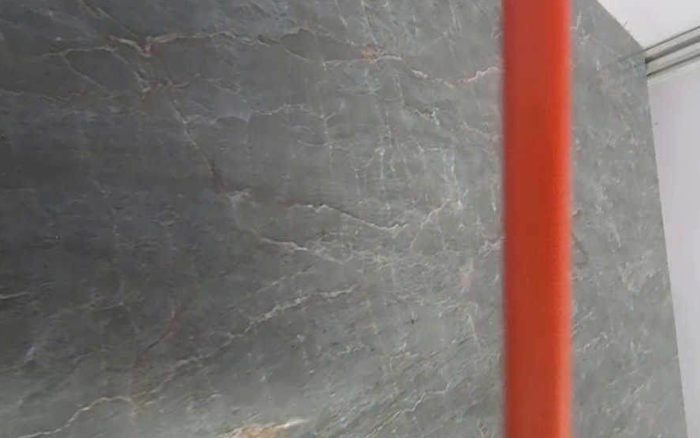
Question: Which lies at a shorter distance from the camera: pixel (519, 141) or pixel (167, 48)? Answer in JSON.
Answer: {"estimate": "pixel (519, 141)"}

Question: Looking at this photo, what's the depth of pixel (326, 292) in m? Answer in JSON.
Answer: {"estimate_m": 0.293}

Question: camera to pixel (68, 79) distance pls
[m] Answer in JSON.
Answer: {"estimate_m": 0.248}

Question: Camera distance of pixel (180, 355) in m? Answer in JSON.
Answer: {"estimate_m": 0.248}

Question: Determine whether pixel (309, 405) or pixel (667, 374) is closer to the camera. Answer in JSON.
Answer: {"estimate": "pixel (309, 405)"}

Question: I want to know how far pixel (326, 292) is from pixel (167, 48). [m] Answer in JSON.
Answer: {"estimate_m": 0.124}

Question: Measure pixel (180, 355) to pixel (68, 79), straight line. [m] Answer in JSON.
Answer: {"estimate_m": 0.107}

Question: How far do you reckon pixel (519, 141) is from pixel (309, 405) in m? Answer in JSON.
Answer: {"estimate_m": 0.245}

